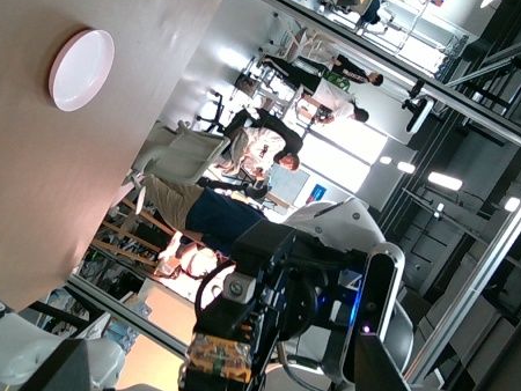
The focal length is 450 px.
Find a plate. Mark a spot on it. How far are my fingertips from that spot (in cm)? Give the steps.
Where the fingertips would meet: at (225, 343), depth ~ 16.4 cm
Plate: at (83, 61), depth ~ 92.1 cm
Forward = object depth - fingertip depth = 92.1 - 16.4 = 75.7 cm
Right of the fingertips ~ -34.0 cm
Down from the fingertips ~ -29.3 cm
Straight-line distance = sqrt(forward**2 + right**2 + down**2) = sqrt(75.7**2 + (-34.0)**2 + (-29.3)**2) = 88.0 cm
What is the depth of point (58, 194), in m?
1.16
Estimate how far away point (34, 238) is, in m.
1.16
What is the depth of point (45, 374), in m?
0.12
